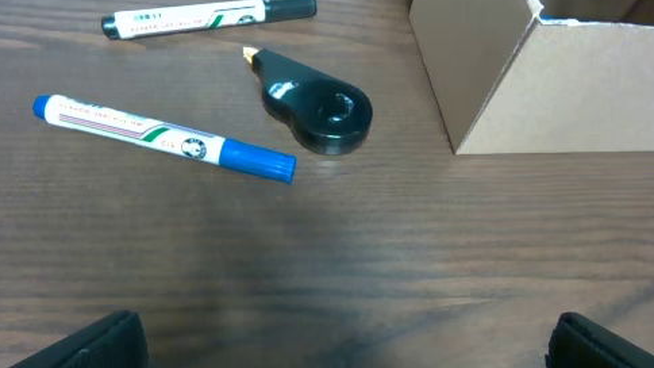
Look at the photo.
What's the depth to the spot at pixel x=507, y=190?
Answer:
10.0 inches
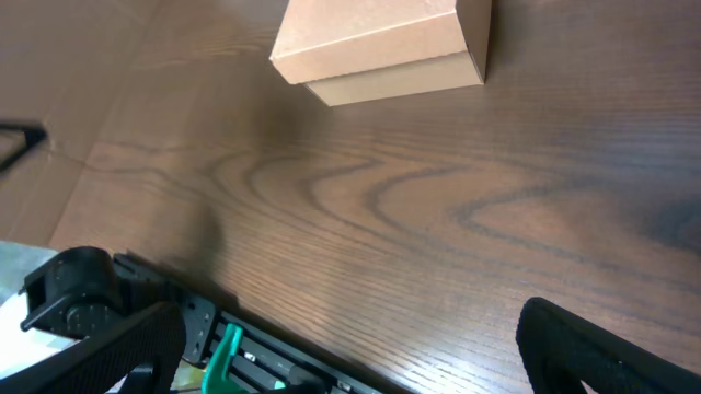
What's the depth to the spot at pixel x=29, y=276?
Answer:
14.3 inches
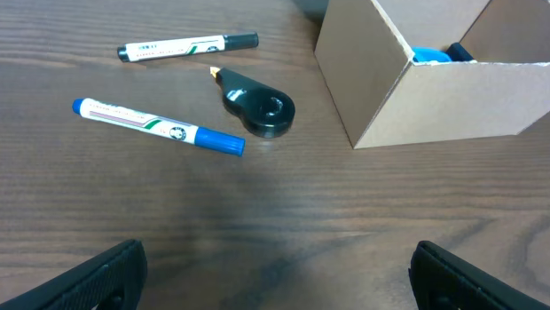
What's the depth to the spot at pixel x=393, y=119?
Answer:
9.0 inches
